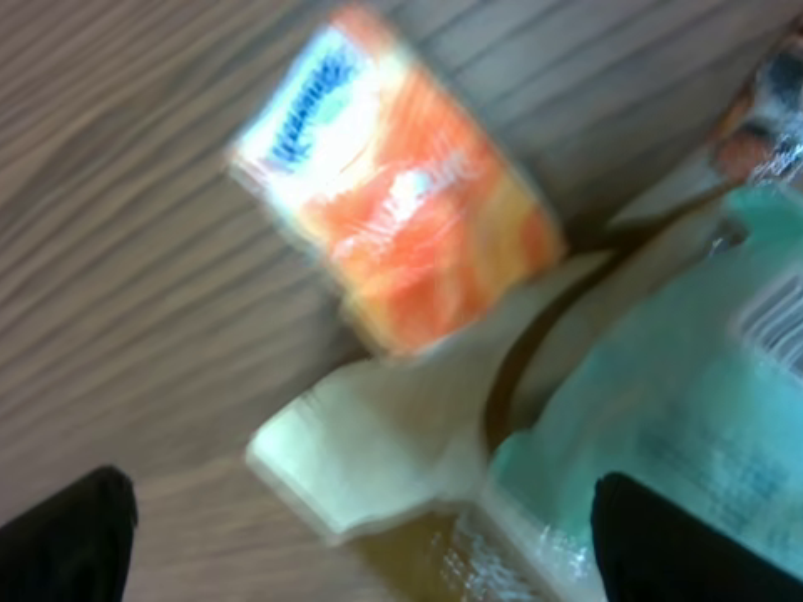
Question: In the camera view, which horizontal direction from the teal packet at <735, 400> is the gripper in?
Answer: left

Question: Estimate from the photo: is the orange-and-white tissue pack at <367, 158> more than 2 inches from the gripper's fingertips in a straight line? True or false?
Answer: True

Question: In the image, does the teal packet at <735, 400> appear up or down from the orange-and-white tissue pack at <367, 158>?
Answer: down

